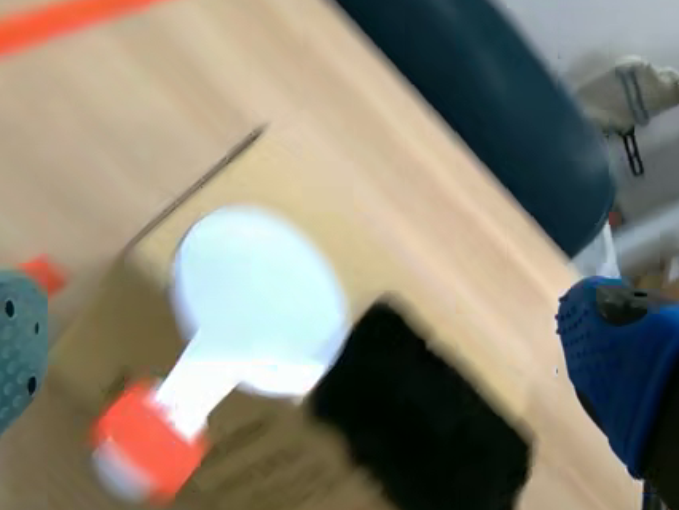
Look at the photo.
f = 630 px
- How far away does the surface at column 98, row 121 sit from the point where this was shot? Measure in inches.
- Relative to the camera, the surface at column 98, row 121 sits at a depth of 13.3 in.
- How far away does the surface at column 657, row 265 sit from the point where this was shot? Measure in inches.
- Relative to the camera, the surface at column 657, row 265 sits at a depth of 97.5 in.
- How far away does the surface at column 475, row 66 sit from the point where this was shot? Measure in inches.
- Relative to the camera, the surface at column 475, row 66 sits at a depth of 23.8 in.
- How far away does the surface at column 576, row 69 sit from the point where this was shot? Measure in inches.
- Relative to the camera, the surface at column 576, row 69 sits at a depth of 86.5 in.
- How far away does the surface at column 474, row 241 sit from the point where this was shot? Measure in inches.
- Relative to the camera, the surface at column 474, row 241 sits at a depth of 19.9 in.
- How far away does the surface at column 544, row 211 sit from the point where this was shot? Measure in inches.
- Relative to the camera, the surface at column 544, row 211 sits at a depth of 24.6 in.
